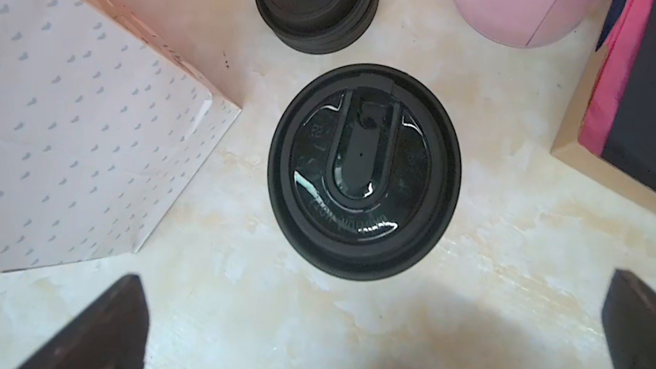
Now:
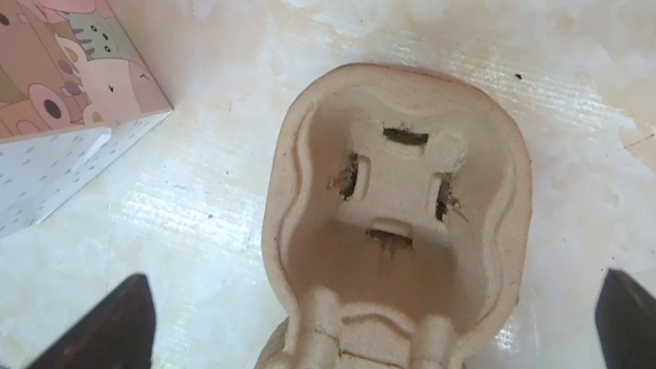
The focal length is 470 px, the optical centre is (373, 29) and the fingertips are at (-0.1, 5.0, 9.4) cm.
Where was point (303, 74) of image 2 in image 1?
[317, 363]
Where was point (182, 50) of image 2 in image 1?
[206, 309]
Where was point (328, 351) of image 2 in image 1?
out of view
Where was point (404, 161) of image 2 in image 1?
out of view
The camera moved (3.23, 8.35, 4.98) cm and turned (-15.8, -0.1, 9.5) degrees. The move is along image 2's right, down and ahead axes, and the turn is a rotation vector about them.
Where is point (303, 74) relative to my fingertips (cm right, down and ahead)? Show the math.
In image 1: (317, 363)
Lens distortion: small, but non-square pixels can throw off triangulation
Depth ≈ 27.9 cm
Right of the camera ≈ -4.2 cm
Down from the camera ≈ 2.5 cm
From the fingertips = (right, down, depth) − fingertips = (-4.2, 2.5, 27.9) − (-0.1, 5.0, 9.4) = (-4.1, -2.5, 18.5) cm
Would the fingertips close on that exact spot? no
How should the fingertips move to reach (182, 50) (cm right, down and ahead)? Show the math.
In image 1: (206, 309)
Lens distortion: small, but non-square pixels can throw off triangulation
Depth ≈ 28.9 cm
Right of the camera = (x − centre x) × depth ÷ focal length = (182 − 373) × 28.9 ÷ 470 = -11.7 cm
Down from the camera = (y − centre y) × depth ÷ focal length = (50 − 29) × 28.9 ÷ 470 = 1.3 cm
From the fingertips = (right, down, depth) − fingertips = (-11.7, 1.3, 28.9) − (-0.1, 5.0, 9.4) = (-11.6, -3.7, 19.5) cm
Would the fingertips close on that exact spot? no
